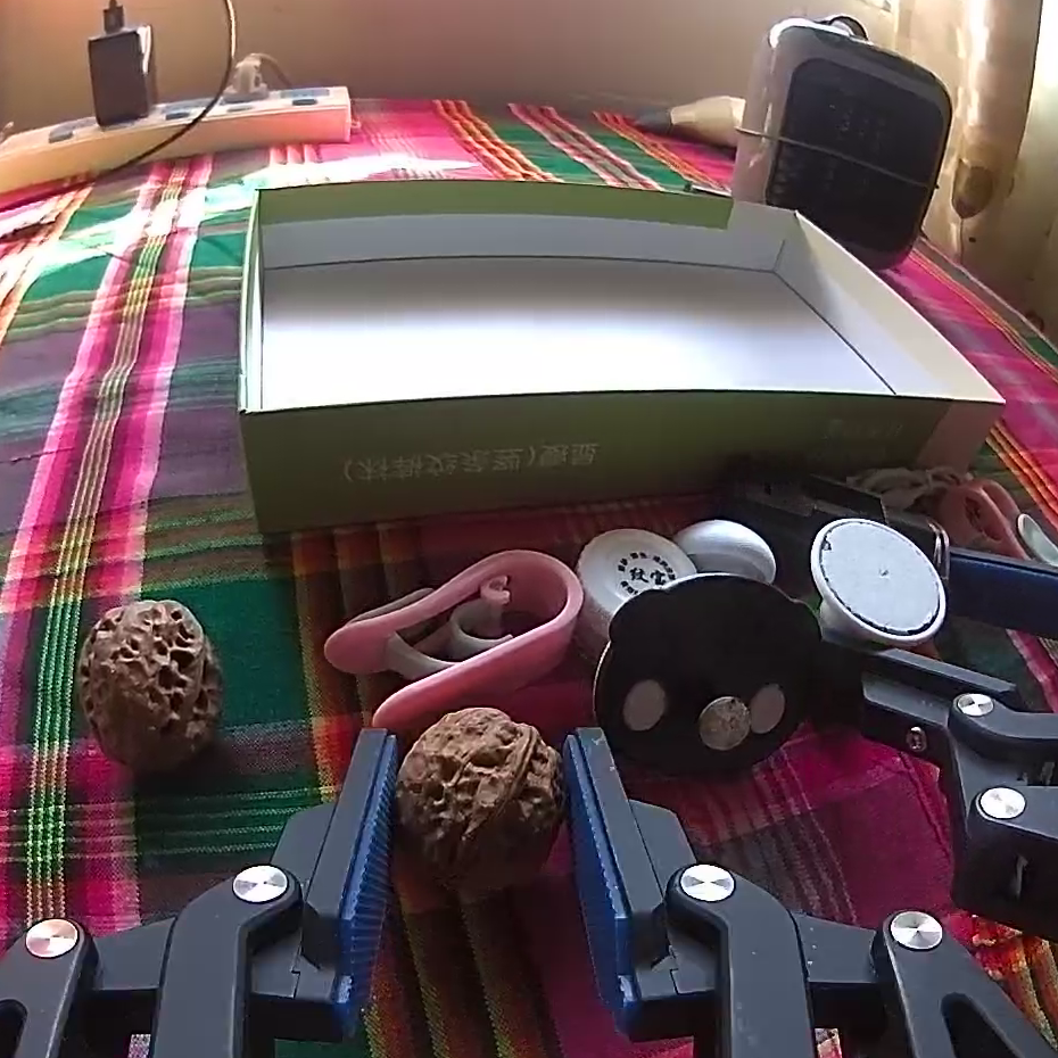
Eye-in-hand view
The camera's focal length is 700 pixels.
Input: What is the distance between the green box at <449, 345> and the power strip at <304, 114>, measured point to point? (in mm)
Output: 271
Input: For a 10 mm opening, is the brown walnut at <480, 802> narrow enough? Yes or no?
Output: No
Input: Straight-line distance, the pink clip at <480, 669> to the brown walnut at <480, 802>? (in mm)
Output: 29
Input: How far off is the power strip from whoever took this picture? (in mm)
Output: 358
